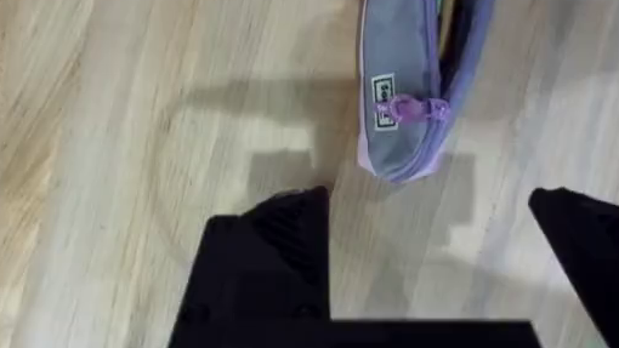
Input: How far does the camera sit from point (137, 34)?
Output: 367 millimetres
Input: What's the as-the-crow-flies distance from point (72, 138) to point (369, 237)?
Output: 261 millimetres
Input: Is point (107, 140) farther from the camera than point (370, 87)?
Output: yes
Input: Estimate the camera's range to point (72, 138).
Output: 374 millimetres
Input: Quick check: how far is point (107, 140) from point (137, 34)?
Output: 90 millimetres
Input: what is distance of point (290, 141) to the camera
Output: 373 millimetres
